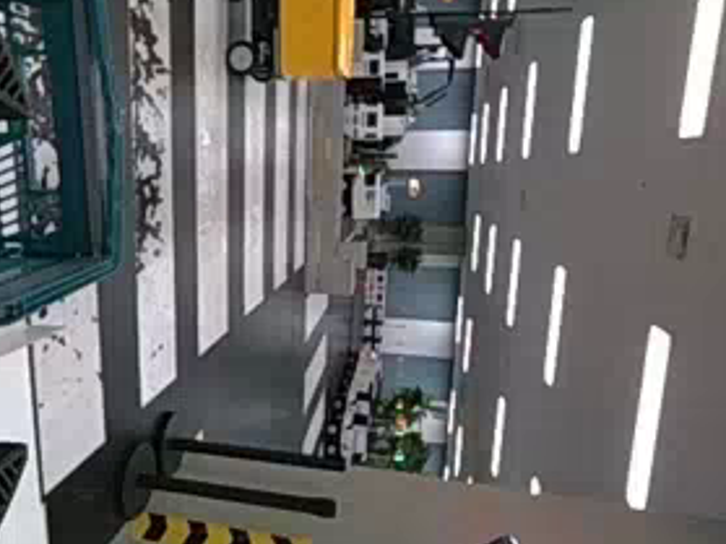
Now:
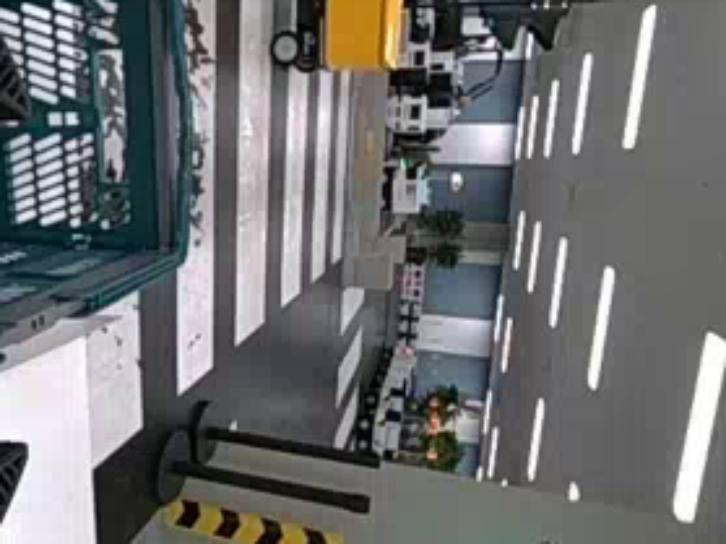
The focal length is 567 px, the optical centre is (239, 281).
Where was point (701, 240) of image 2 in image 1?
[642, 239]
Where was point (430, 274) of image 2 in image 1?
[392, 278]
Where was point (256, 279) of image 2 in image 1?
[218, 289]
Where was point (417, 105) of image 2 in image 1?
[373, 113]
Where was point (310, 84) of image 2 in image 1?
[268, 94]
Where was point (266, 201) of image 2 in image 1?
[226, 211]
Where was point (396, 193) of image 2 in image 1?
[356, 200]
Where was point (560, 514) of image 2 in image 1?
[521, 508]
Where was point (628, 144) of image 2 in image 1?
[573, 148]
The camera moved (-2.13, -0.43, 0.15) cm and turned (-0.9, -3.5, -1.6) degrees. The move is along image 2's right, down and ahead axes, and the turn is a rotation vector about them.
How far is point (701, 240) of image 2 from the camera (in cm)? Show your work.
Match in image 1: (642, 239)
Lens distortion: small
Corrected for the turn = (642, 239) rotated by (0.9, 3.5, 1.6) degrees = (698, 240)
Disparity in x = 698 - 701 = -3 px, too small to triangulate
Estimated depth ~ 366.2 cm
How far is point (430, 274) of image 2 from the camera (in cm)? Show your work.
Match in image 1: (392, 278)
Lens distortion: small
Corrected for the turn = (392, 278) rotated by (0.9, 3.5, 1.6) degrees = (430, 274)
Disparity in x = 430 - 430 = 0 px, too small to triangulate
Estimated depth ~ 1419.6 cm
